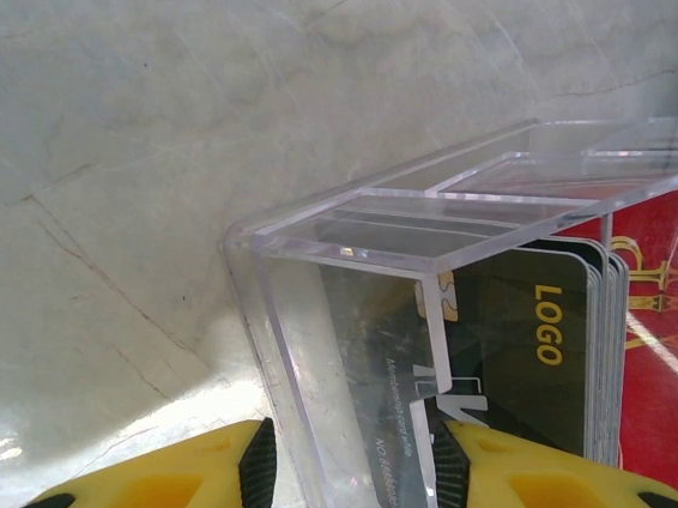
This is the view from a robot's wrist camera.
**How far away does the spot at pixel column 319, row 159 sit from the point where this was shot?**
105 millimetres

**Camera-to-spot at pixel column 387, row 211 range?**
95 millimetres

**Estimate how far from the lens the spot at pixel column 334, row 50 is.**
100 millimetres

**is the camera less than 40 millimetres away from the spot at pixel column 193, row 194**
No

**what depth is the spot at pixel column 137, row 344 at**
95 millimetres

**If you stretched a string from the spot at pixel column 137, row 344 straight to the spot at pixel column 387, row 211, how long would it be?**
57 millimetres

